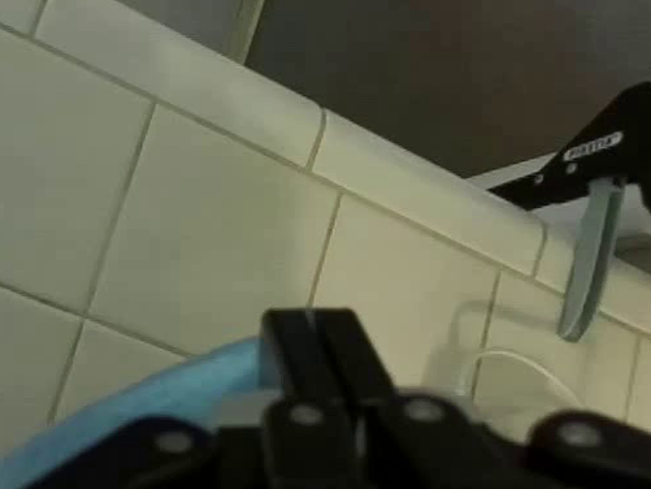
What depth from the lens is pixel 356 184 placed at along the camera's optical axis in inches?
20.55

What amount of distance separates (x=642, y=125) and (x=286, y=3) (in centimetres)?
115.0

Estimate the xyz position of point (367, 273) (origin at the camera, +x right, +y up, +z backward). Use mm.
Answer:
(20, -16, -519)

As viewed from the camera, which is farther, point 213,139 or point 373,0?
point 373,0

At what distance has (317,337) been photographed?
15.8cm

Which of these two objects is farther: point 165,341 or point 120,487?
point 165,341

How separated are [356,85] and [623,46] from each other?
0.691 metres

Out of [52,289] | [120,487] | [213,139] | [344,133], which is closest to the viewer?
[120,487]

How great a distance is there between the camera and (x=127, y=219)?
44.4 centimetres

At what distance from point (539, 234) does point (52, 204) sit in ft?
0.980

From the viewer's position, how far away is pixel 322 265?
503 millimetres

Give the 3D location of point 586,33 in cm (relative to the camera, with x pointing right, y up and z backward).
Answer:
(51.1, 42.5, -206.1)

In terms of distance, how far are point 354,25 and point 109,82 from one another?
52.26 inches

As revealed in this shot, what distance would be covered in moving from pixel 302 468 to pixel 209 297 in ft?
1.163

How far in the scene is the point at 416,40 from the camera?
5.919ft

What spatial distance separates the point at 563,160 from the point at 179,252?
0.281 metres

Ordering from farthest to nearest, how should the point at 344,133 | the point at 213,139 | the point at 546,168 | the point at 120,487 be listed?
the point at 546,168 > the point at 344,133 > the point at 213,139 > the point at 120,487

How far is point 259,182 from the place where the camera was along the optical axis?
0.488 metres

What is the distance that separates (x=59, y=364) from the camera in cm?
41.5

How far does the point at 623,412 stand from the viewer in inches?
23.96

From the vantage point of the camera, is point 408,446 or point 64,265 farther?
point 64,265

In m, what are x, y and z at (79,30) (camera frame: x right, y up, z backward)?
(-0.116, 0.102, -0.441)

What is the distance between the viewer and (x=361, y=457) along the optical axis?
12.8 cm
